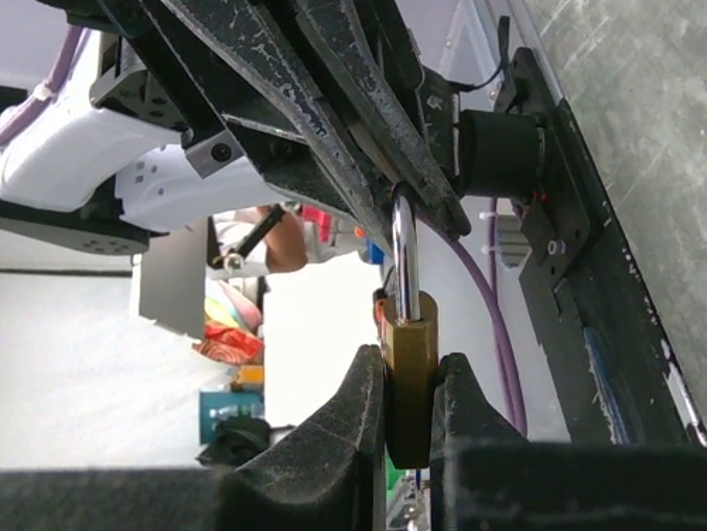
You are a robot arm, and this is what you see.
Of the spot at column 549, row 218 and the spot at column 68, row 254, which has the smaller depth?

The spot at column 549, row 218 is closest.

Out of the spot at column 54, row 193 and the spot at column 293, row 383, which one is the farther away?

My answer is the spot at column 293, row 383.

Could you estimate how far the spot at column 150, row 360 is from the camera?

Approximately 3.23 m.

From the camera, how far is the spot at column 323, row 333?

The depth is 2.88 m.

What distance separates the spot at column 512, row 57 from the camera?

That's 0.52 m.

